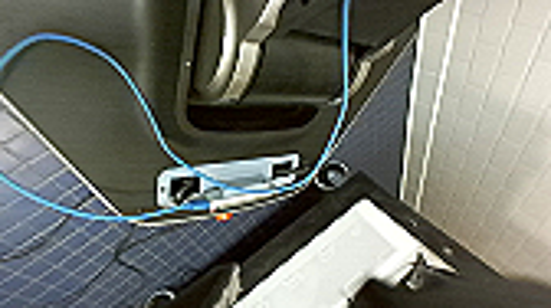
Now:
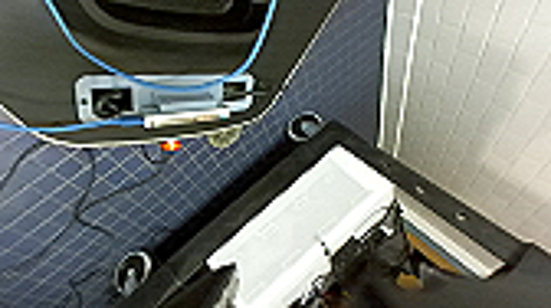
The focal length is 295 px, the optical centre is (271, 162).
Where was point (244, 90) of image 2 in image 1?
[290, 167]
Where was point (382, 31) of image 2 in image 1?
[408, 85]
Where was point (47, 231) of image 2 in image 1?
[89, 270]
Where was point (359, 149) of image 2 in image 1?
[385, 204]
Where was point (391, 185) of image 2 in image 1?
[418, 243]
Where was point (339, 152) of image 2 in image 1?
[365, 205]
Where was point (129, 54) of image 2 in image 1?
[202, 150]
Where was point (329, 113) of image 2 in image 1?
[354, 161]
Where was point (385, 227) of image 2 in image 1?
[410, 283]
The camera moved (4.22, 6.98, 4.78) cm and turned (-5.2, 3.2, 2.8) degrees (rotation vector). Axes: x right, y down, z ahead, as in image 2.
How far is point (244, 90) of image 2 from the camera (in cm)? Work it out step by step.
Match in image 1: (290, 167)
Lens distortion: small
Without the rotation = (290, 167) rotated by (5.2, -3.2, -2.8) degrees = (273, 140)
Shift in y = 140 - 90 = 50 px
Pixels from centre = 140 - 162 = -22 px
Depth = (focal length * move down - pixels from centre * move ahead) / shift = (295 * 6.98 - (-22) * 4.78) / 50 = (2059.1 - (-105.16)) / 50 = 2164.26 / 50 = 43.3 cm
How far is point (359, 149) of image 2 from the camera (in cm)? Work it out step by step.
Match in image 1: (385, 204)
Lens distortion: small
Without the rotation = (385, 204) rotated by (5.2, -3.2, -2.8) degrees = (367, 171)
Shift in y = 171 - 149 = 22 px
Pixels from centre = 171 - 162 = 9 px
Depth = (focal length * move down - pixels from centre * move ahead) / shift = (295 * 6.98 - 9 * 4.78) / 22 = (2059.1 - 43.02) / 22 = 2016.08 / 22 = 91.6 cm
